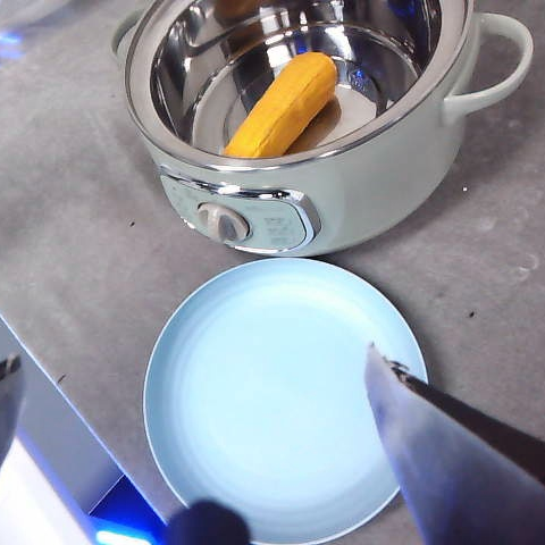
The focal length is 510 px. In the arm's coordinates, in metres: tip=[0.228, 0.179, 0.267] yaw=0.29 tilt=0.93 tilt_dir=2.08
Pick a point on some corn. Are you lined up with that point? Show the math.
Corn: pixel (283, 106)
Spot straight below the gripper: (300, 492)
Gap right in the image ≈ 0.022 m, ignoring height (the point only appears left of the landing spot because of the viewpoint)
Gap up in the image ≈ 0.254 m
Image right, in the arm's axes = (cos(yaw), sin(yaw)) = (cos(0.29), sin(0.29)) = (0.958, 0.286)
Image up, in the arm's axes = (-sin(yaw), cos(yaw)) = (-0.286, 0.958)
Move = gap right × image right + gap up × image up = 0.022 × (0.958, 0.286) + 0.254 × (-0.286, 0.958) = (-0.052, 0.250) m
New position = tip + move = (0.228, 0.179) + (-0.052, 0.250) = (0.176, 0.429) m
Distance to move = √((-0.052)² + 0.250²) = 0.255 m
Lined up (within 0.02 m)? 0.255 ≥ 0.02, so no
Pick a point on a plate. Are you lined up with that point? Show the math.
Plate: pixel (281, 393)
Spot straight below the gripper: (300, 492)
Gap right in the image ≈ -0.007 m
Gap up in the image ≈ 0.067 m
Image right, in the arm's axes = (cos(yaw), sin(yaw)) = (cos(0.29), sin(0.29)) = (0.958, 0.286)
Image up, in the arm's axes = (-sin(yaw), cos(yaw)) = (-0.286, 0.958)
Move = gap right × image right + gap up × image up = -0.007 × (0.958, 0.286) + 0.067 × (-0.286, 0.958) = (-0.026, 0.062) m
New position = tip + move = (0.228, 0.179) + (-0.026, 0.062) = (0.202, 0.241) m
Distance to move = √((-0.026)² + 0.062²) = 0.067 m
Lined up (within 0.02 m)? 0.067 ≥ 0.02, so no
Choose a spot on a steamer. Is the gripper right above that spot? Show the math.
Steamer: pixel (303, 126)
Spot straight below the gripper: (300, 492)
Gap right in the image ≈ 0.034 m
Gap up in the image ≈ 0.257 m
Image right, in the arm's axes = (cos(yaw), sin(yaw)) = (cos(0.29), sin(0.29)) = (0.958, 0.286)
Image up, in the arm's axes = (-sin(yaw), cos(yaw)) = (-0.286, 0.958)
Move = gap right × image right + gap up × image up = 0.034 × (0.958, 0.286) + 0.257 × (-0.286, 0.958) = (-0.041, 0.256) m
New position = tip + move = (0.228, 0.179) + (-0.041, 0.256) = (0.187, 0.435) m
Distance to move = √((-0.041)² + 0.256²) = 0.259 m
Lined up (within 0.02 m)? 0.259 ≥ 0.02, so no
